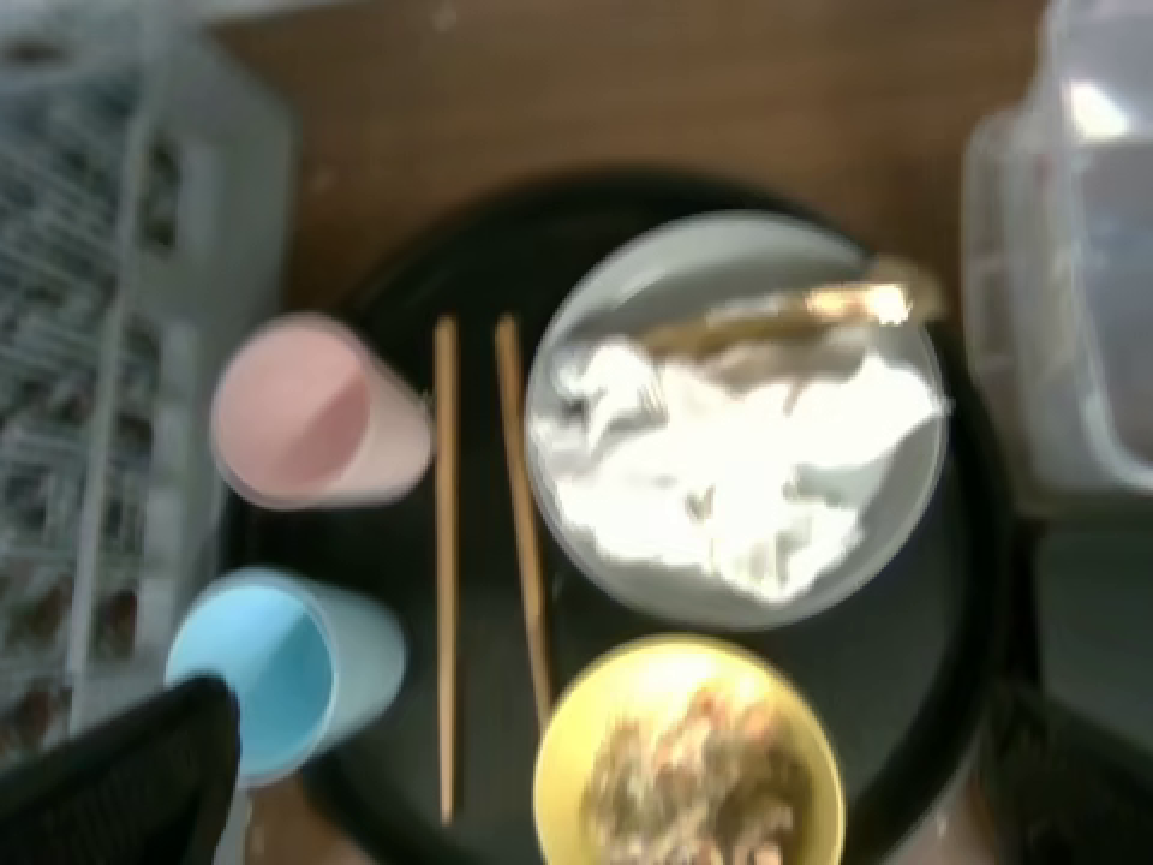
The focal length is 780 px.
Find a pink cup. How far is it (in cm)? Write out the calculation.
Position in the image: (318, 419)
Endpoints: (321, 315), (321, 505)
Size in pixels = 505 − 315 = 190 px
Real size ≈ 8.0 cm
Depth = focal length × real size ÷ size in pixels = 780 × 8.0 ÷ 190 = 32.8 cm
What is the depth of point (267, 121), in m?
0.442
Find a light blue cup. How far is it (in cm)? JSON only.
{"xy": [291, 637], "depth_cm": 34.8}
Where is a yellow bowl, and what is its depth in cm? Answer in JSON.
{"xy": [644, 681], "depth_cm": 32.3}
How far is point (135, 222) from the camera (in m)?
0.349
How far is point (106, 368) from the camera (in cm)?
33.5
